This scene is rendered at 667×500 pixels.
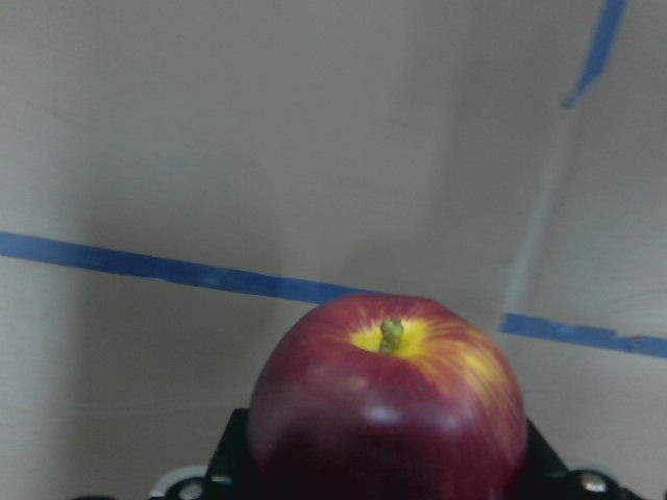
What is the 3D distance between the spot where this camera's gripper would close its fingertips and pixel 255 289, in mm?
78

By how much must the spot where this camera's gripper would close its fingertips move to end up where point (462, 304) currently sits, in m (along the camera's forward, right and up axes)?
(0.059, 0.045, 0.034)

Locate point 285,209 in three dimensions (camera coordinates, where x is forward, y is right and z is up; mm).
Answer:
(202, -21, 18)

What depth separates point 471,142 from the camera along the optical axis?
0.205 meters

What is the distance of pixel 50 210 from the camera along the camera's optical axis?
0.629ft

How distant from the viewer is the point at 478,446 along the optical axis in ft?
0.378

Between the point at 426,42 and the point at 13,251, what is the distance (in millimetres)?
186

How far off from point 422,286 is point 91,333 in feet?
0.471

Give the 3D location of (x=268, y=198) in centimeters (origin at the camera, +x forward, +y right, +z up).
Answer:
(20.0, -2.8, 2.2)

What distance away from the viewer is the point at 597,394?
0.238m

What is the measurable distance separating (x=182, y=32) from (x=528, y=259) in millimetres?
173

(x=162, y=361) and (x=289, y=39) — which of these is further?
(x=162, y=361)

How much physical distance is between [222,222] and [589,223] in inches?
6.40

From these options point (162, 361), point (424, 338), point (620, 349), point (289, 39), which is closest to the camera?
point (424, 338)

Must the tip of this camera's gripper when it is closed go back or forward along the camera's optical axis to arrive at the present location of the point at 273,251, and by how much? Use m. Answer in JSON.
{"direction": "forward", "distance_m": 0.044}

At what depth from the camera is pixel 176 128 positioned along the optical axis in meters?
0.191

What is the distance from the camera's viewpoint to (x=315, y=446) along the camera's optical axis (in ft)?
0.373

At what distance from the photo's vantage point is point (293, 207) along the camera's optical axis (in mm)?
202

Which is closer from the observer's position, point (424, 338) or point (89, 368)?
point (424, 338)

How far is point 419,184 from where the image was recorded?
20.6 centimetres

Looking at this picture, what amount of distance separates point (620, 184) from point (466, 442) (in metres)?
0.160

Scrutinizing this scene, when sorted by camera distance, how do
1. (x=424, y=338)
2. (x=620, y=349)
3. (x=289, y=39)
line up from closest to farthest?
(x=424, y=338)
(x=289, y=39)
(x=620, y=349)

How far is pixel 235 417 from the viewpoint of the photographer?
14.4cm

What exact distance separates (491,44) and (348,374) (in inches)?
5.97

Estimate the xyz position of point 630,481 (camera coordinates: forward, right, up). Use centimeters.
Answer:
(25.2, 15.4, -12.1)

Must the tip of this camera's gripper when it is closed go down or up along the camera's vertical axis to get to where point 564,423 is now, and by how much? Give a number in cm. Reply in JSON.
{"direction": "down", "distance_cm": 2.8}

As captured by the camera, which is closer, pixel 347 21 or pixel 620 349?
pixel 347 21
